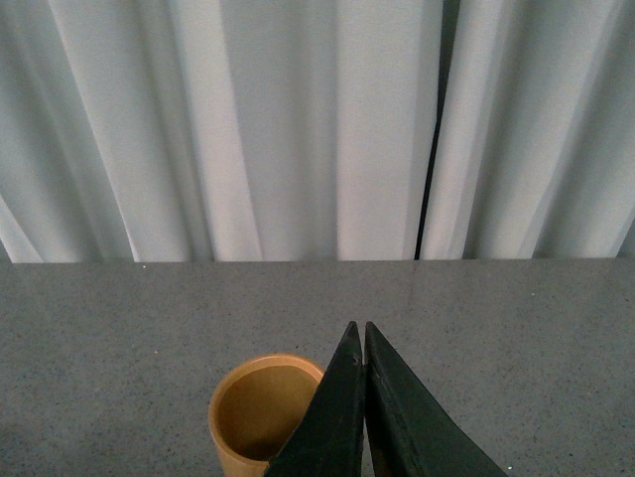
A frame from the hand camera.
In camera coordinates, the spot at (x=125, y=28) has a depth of forty-four centimetres.
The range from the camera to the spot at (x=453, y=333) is forty-eight centimetres.
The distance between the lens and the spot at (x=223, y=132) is fifty centimetres.
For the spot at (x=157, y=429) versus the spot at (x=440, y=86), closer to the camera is the spot at (x=157, y=429).
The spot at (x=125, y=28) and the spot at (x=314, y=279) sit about thirty-nine centimetres from each other.
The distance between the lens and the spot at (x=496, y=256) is sixty-four centimetres.
